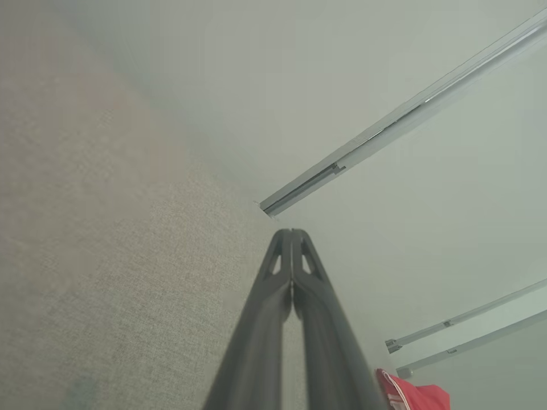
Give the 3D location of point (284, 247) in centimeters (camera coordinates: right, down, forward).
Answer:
(0.4, 1.5, 9.6)

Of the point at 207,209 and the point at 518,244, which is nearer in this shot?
the point at 207,209

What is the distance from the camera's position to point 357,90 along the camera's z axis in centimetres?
65.7

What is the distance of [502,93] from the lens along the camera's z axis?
0.667 m

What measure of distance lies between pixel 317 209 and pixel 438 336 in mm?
969

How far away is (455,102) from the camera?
68.2cm

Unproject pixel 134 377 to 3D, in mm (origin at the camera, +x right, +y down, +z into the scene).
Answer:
(-89, 111, 179)

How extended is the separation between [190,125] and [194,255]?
48.9 cm

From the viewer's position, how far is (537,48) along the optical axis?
1.990ft

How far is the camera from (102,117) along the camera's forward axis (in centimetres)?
29.3

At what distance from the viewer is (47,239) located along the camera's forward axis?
0.603ft

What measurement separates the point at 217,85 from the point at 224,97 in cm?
2.9

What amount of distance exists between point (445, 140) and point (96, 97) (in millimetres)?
796

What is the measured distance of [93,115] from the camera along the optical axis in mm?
285

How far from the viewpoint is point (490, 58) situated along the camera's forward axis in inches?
24.54

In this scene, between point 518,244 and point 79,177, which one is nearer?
point 79,177

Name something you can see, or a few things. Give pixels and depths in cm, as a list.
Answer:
- pale wall (443, 142): 74.0 cm

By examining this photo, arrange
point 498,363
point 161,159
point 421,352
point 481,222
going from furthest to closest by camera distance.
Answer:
point 421,352 → point 498,363 → point 481,222 → point 161,159
